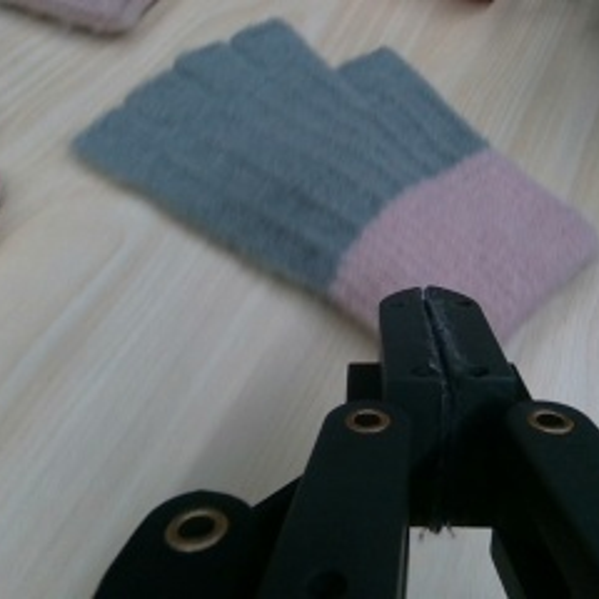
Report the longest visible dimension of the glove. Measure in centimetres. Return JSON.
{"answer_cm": 16}
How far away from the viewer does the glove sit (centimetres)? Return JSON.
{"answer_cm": 18}
